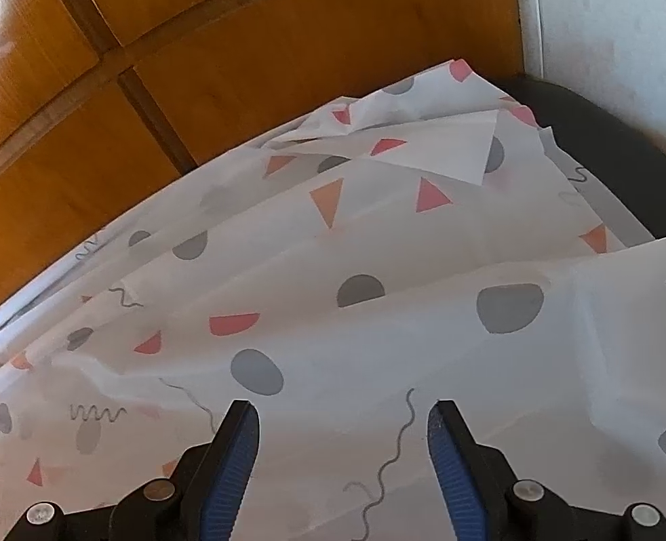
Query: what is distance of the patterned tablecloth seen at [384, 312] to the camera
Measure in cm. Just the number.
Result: 19.1
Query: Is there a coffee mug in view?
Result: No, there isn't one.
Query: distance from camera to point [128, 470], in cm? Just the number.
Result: 23.6
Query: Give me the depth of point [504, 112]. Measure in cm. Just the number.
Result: 27.5
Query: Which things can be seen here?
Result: A patterned white sheet, brown wooden panels, a dark curved object, a pale wall-like surface and two black-and-blue gripper fingers.
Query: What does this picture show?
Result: A rumpled white sheet printed with colourful shapes and squiggles lies in front of brown wooden panelling, with two gripper fingers at the bottom of the view.
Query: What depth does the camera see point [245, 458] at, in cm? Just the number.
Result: 10.0
